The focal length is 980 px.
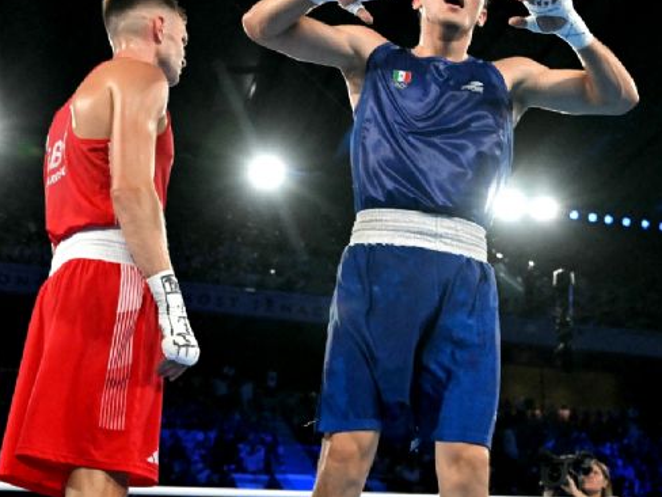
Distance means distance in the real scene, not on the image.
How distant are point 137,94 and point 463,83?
0.84m

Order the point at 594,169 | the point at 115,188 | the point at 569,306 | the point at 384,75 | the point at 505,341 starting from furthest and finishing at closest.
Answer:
the point at 505,341 → the point at 594,169 → the point at 569,306 → the point at 384,75 → the point at 115,188

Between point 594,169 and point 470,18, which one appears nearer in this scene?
point 470,18

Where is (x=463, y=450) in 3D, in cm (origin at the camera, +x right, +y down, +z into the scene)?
(30, 45, 220)

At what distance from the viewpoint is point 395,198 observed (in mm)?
2417

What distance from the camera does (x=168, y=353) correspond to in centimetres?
210

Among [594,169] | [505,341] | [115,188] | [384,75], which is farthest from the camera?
[505,341]

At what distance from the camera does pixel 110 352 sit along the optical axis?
215 cm

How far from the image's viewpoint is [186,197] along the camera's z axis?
17.6 metres

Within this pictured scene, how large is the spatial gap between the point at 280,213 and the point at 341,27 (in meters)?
15.0

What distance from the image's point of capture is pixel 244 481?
12.6 m

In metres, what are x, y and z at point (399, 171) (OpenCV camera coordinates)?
(0.17, -0.19, 2.43)

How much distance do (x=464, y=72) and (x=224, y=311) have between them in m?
13.7

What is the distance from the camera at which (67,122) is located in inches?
95.1

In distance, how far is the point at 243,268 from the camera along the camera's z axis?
54.9 feet

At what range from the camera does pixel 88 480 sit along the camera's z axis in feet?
6.90

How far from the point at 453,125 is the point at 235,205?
15.5 metres

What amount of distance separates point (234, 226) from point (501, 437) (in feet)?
20.3

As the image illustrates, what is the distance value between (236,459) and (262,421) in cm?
238

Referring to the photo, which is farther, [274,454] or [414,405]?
[274,454]

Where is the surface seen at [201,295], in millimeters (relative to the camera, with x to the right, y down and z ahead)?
(-2102, 761, 15932)

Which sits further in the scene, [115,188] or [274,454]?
[274,454]

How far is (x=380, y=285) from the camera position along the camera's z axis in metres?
2.33
